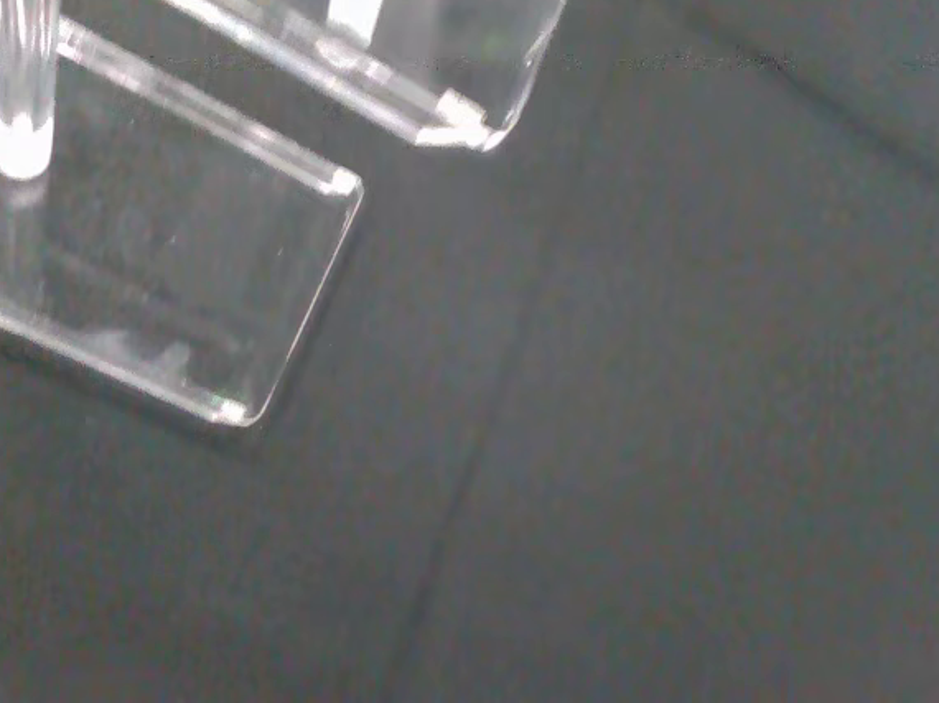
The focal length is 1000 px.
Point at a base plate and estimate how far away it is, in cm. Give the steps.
Position in the image: (168, 257)
Opposite edges: (33, 344), (164, 74)
Apparent size = sqrt((164 - 33)^2 + (344 - 74)^2) = 300 px
True size: about 10.2 cm
Distance = focal length * true size / apparent size = 1000 * 10.2 / 300 = 34.0 cm
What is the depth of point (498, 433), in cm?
35.8
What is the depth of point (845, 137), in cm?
47.6
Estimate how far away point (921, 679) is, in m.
0.404
